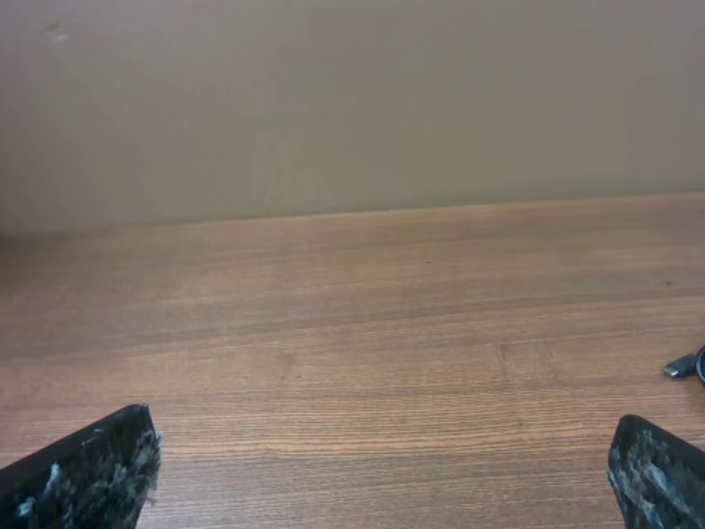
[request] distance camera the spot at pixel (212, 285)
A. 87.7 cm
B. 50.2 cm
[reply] B. 50.2 cm
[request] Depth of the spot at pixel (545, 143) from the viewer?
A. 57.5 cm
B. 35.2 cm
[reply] A. 57.5 cm
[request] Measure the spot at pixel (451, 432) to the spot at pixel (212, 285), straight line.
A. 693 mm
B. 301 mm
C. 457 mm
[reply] B. 301 mm
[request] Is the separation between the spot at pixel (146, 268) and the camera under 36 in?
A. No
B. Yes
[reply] B. Yes
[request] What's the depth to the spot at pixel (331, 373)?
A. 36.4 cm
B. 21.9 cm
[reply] A. 36.4 cm
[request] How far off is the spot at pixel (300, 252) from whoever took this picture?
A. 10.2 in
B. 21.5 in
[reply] B. 21.5 in
